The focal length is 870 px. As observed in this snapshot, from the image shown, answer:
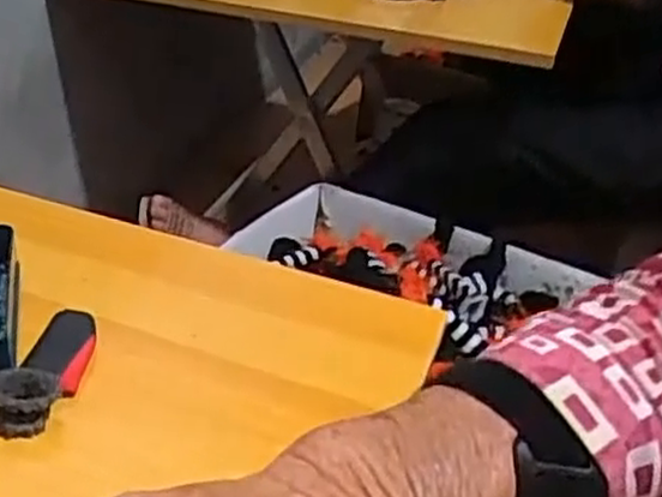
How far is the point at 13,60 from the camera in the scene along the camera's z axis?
109.5 cm

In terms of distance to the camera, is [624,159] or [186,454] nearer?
[186,454]

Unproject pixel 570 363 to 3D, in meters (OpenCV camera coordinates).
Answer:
(0.083, 0.040, 0.335)

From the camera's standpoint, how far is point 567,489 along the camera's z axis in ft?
1.040

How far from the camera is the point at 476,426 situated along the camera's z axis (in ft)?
1.026

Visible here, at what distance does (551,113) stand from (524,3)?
0.153m

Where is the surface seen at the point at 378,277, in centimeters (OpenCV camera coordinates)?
(4.4, 2.9, 91.2)

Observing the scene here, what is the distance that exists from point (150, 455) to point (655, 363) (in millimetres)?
211

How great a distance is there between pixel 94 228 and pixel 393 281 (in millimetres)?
415

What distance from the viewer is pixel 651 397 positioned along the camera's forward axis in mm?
335

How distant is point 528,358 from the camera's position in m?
0.339

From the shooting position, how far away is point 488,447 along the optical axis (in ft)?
1.017

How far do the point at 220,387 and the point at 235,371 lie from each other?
14 millimetres

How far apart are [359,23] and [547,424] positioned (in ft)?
2.490

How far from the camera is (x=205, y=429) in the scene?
409mm

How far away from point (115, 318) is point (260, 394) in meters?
0.094

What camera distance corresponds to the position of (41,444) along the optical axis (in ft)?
1.278

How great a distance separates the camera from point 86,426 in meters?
0.404

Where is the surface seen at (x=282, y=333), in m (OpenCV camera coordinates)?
(-0.028, 0.046, 0.481)
